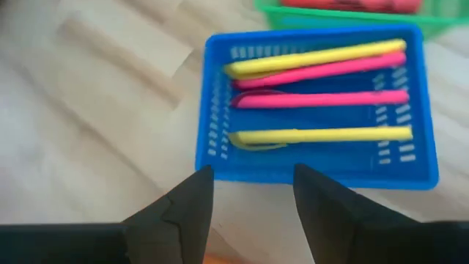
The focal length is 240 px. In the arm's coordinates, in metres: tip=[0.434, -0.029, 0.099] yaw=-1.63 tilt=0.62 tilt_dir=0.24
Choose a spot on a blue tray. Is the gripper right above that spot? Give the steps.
Blue tray: at (337, 160)
Where the gripper would land: (266, 178)
Gap right in the image ≈ 0.058 m
Gap up in the image ≈ 0.017 m
Image right, in the arm's axes = (cos(yaw), sin(yaw)) = (cos(-1.63), sin(-1.63)) = (-0.059, -0.998)
Image up, in the arm's axes = (-sin(yaw), cos(yaw)) = (0.998, -0.059)
Move = gap right × image right + gap up × image up = 0.058 × (-0.059, -0.998) + 0.017 × (0.998, -0.059) = (0.014, -0.059) m
Goal = tip + move = (0.434, -0.029) + (0.014, -0.059) = (0.448, -0.088) m
Distance to move = √(0.014² + (-0.059)²) = 0.061 m
Lined up (within 0.02 m)? 0.061 ≥ 0.02, so no
